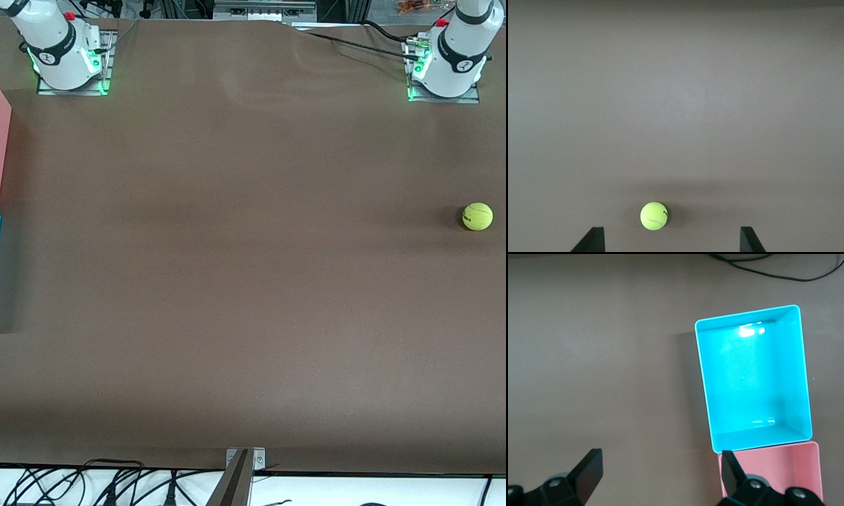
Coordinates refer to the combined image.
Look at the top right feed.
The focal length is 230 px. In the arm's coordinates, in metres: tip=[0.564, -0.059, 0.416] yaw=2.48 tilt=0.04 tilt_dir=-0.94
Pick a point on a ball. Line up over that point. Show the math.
Ball: at (654, 216)
Where the gripper would land: (689, 156)
Gap right in the image ≈ -0.082 m
Gap up in the image ≈ -0.129 m
Image right, in the arm's axes = (cos(yaw), sin(yaw)) = (cos(2.48), sin(2.48)) = (-0.789, 0.614)
Image up, in the arm's axes = (-sin(yaw), cos(yaw)) = (-0.614, -0.789)
Move = gap right · image right + gap up · image up = -0.082 · (-0.789, 0.614) + (-0.129) · (-0.614, -0.789) = (0.144, 0.051) m
Target = tip + move = (0.564, -0.059) + (0.144, 0.051) = (0.708, -0.008) m
Distance to move = √(0.144² + 0.051²) = 0.153 m
Lined up already (within 0.02 m)? 0.153 ≥ 0.02, so no
